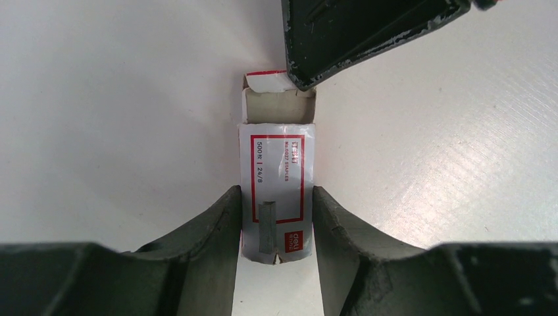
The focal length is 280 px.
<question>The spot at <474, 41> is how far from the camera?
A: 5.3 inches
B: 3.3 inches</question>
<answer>A</answer>
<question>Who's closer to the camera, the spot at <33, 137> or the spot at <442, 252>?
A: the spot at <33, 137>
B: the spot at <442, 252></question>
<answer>B</answer>
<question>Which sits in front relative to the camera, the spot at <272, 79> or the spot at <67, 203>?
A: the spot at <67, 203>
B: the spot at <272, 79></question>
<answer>B</answer>
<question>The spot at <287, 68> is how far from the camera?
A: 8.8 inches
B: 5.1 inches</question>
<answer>B</answer>
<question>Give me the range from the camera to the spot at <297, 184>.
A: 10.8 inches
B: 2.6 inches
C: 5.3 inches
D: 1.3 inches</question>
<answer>C</answer>
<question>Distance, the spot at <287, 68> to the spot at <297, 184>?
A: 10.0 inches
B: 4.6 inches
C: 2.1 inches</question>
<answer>C</answer>
